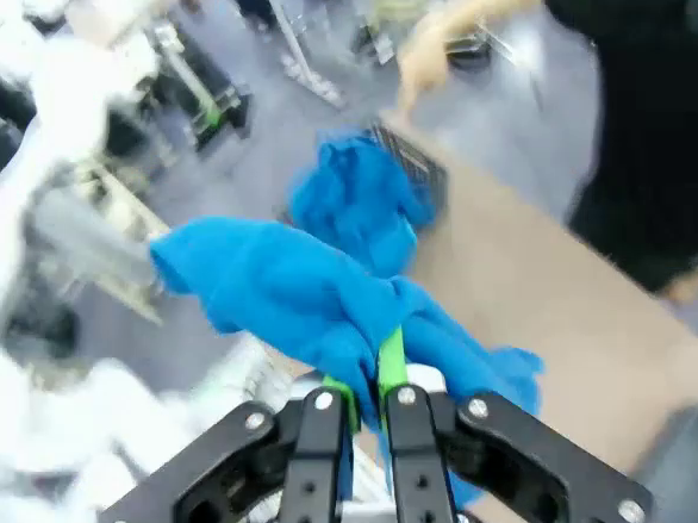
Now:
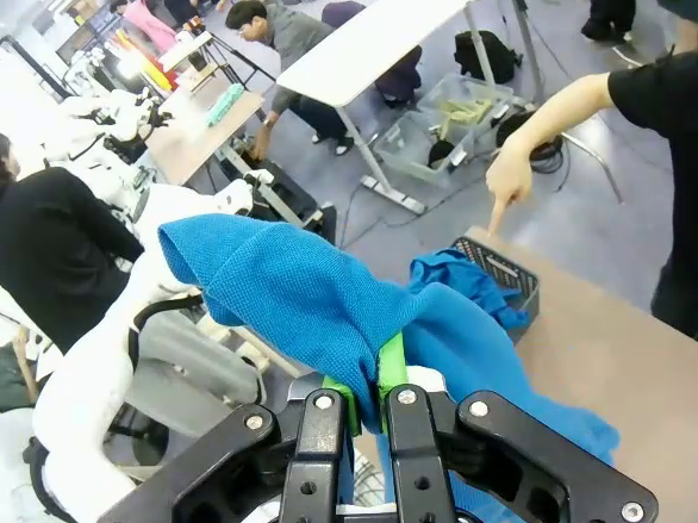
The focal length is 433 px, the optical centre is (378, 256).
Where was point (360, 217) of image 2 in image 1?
[279, 107]
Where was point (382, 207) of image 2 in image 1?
[303, 99]
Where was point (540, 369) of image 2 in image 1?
[443, 268]
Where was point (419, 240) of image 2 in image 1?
[335, 133]
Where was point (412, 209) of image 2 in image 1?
[333, 103]
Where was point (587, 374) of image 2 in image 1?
[492, 279]
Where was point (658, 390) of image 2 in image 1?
[563, 305]
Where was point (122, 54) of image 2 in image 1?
out of view
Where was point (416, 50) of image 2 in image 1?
out of view
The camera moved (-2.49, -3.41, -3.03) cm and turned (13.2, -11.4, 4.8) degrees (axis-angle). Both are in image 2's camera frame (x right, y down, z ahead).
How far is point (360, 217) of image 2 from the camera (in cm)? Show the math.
In image 1: (279, 107)
Lens distortion: too large to triangulate
Depth ≈ 250.0 cm
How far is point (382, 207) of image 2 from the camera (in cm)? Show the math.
In image 1: (303, 99)
Lens distortion: too large to triangulate
Depth ≈ 246.5 cm
